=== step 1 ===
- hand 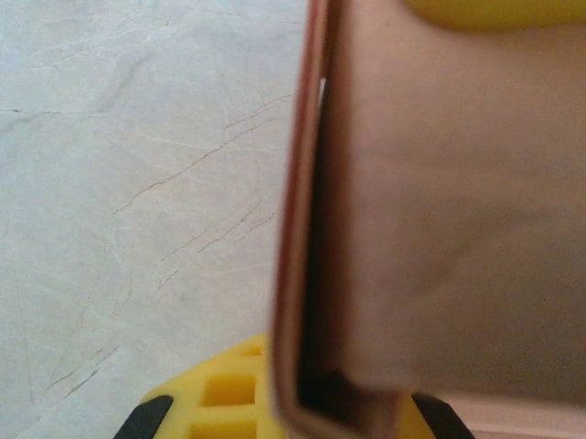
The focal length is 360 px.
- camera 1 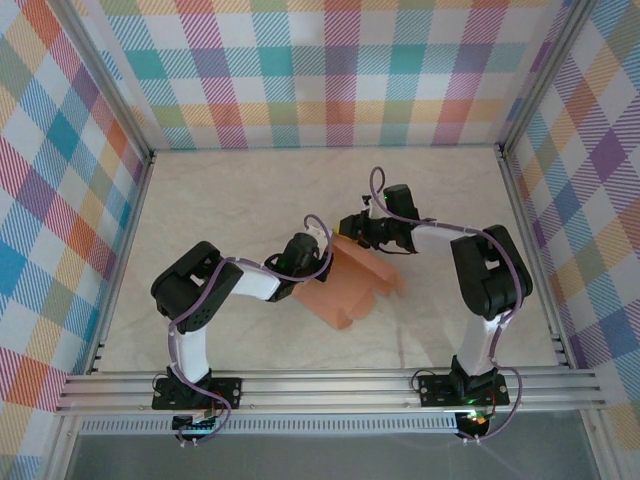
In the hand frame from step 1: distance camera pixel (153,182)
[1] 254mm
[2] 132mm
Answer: 2
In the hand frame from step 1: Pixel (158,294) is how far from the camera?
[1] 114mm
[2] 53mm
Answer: 1
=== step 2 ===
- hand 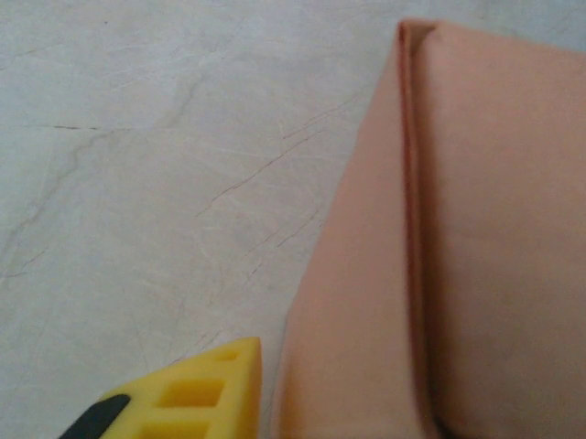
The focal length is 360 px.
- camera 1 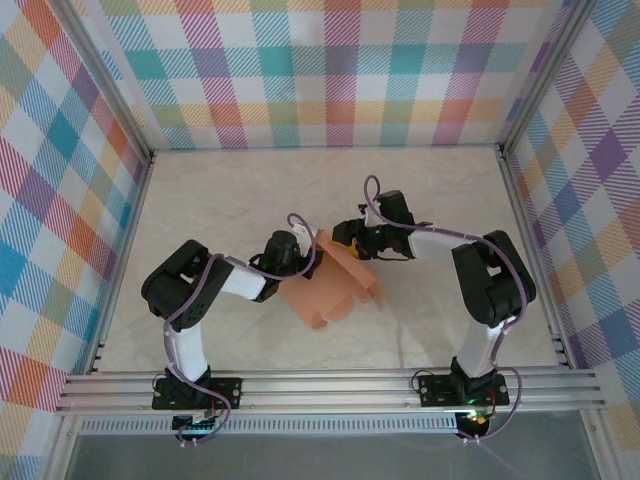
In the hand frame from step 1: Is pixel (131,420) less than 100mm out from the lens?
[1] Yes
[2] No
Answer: 1
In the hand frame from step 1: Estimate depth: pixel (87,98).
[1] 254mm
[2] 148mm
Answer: 2
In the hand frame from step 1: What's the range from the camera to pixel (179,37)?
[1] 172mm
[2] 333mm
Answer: 1
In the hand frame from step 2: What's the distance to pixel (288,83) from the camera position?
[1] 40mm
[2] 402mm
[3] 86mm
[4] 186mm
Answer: 4
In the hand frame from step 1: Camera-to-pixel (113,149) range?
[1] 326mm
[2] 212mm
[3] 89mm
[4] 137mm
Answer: 4
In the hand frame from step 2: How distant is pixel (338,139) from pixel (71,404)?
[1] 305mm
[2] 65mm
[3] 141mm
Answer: 3
